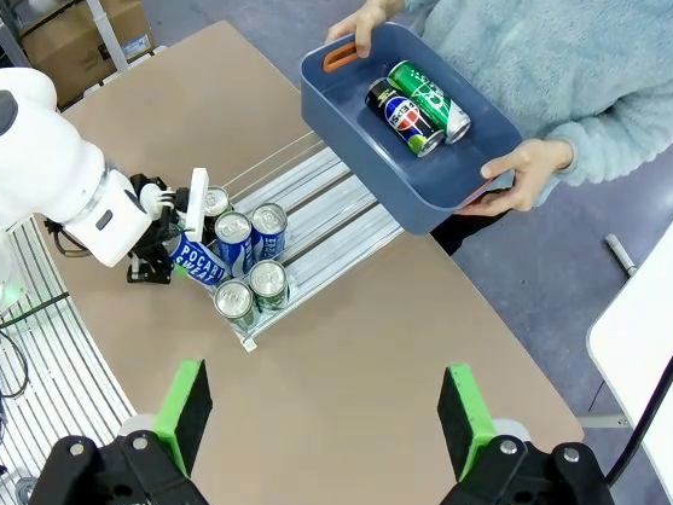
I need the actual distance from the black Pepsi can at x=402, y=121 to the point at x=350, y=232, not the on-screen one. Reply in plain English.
Roughly 23 centimetres in a straight line.
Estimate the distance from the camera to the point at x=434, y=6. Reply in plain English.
It's about 72 centimetres away.
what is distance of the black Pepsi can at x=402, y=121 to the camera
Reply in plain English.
About 61 centimetres.
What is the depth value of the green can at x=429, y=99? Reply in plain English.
Depth: 60 centimetres.
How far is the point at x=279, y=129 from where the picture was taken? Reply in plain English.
Maybe 83 centimetres.
